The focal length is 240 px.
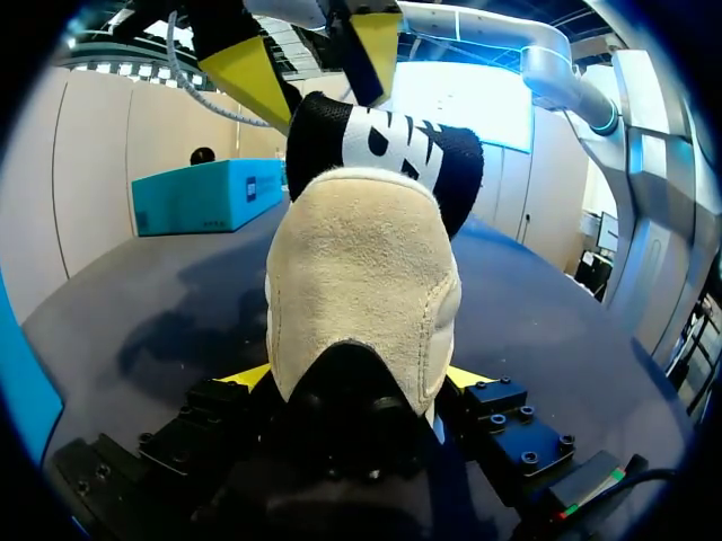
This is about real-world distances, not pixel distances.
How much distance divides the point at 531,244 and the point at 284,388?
8.900 feet

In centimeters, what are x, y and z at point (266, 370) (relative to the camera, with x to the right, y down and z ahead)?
(-4.2, 4.3, 9.7)

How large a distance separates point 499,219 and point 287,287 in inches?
99.10

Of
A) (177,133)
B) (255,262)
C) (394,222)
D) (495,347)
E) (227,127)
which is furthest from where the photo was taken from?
(227,127)

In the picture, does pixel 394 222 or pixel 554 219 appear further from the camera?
pixel 554 219

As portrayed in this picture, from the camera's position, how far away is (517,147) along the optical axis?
1.20 meters

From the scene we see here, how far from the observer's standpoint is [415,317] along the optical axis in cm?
6.6

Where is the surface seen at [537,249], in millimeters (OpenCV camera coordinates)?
(1908, -284, 2015)

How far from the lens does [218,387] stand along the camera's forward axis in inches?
2.72

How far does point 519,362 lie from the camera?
0.15 m

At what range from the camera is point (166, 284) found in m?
0.22

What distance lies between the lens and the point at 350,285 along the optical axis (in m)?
0.06

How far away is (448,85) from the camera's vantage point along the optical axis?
3.997 feet

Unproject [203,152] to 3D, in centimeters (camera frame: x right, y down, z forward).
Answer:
(-111.5, -88.9, 127.7)

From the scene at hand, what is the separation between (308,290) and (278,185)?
0.70m

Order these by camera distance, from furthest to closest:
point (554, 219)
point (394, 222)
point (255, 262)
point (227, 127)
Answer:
point (227, 127) > point (554, 219) > point (255, 262) > point (394, 222)

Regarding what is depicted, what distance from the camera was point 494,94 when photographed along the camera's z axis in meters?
1.09

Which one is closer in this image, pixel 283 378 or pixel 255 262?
pixel 283 378

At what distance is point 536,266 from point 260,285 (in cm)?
45.1

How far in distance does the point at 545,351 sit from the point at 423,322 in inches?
7.41

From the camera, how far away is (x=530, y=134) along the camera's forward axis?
1.11 metres

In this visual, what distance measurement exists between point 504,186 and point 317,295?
8.187 ft
